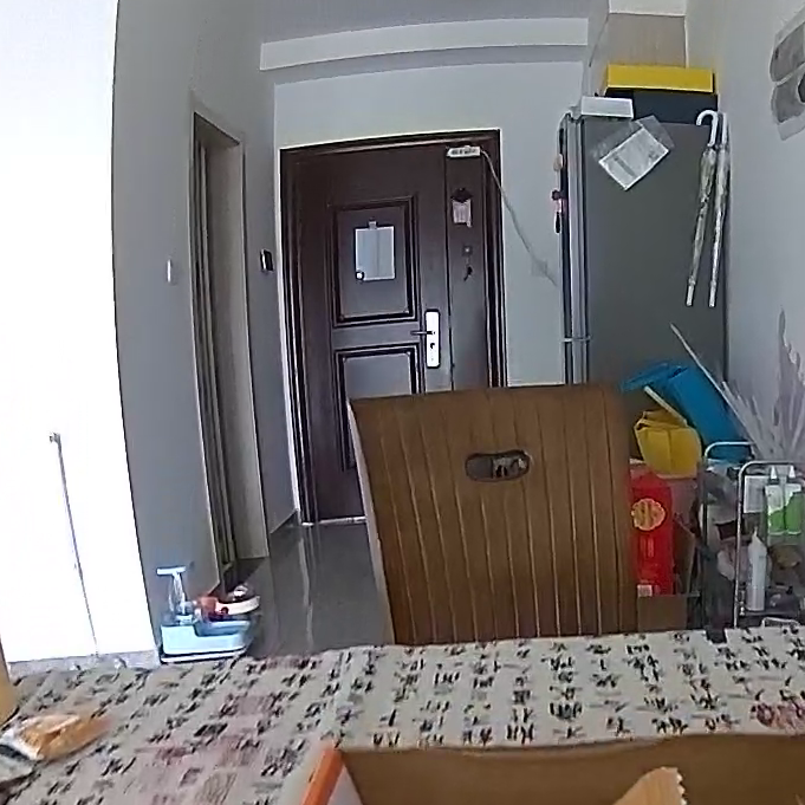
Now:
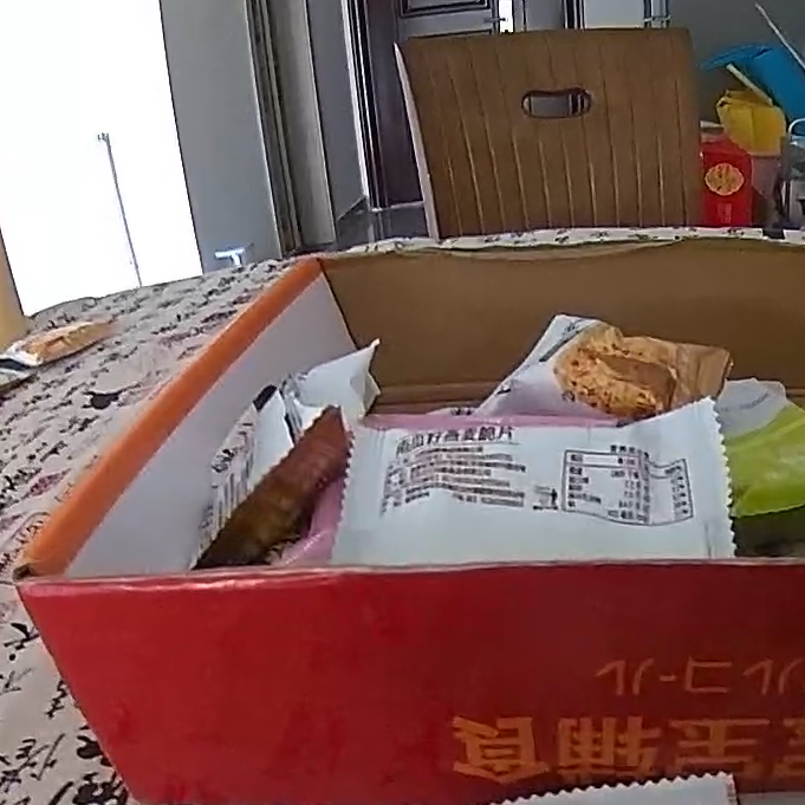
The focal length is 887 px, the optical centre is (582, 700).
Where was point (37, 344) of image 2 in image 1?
[35, 734]
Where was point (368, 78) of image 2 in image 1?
[301, 386]
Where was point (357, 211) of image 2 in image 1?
[288, 525]
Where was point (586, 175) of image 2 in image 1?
[525, 534]
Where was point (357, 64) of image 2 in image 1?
[292, 371]
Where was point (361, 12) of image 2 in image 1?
[297, 319]
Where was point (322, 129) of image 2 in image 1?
[257, 438]
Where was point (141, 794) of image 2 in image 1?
out of view
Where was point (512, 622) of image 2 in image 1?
out of view
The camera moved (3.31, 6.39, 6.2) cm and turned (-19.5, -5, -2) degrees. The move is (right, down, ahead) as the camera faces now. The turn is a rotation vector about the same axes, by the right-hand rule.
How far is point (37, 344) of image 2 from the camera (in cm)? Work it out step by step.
Match in image 1: (35, 734)
Lens distortion: too large to triangulate
Depth ~ 46.4 cm
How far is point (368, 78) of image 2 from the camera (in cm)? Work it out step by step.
Match in image 1: (301, 386)
Lens distortion: too large to triangulate
Depth ~ 355.4 cm
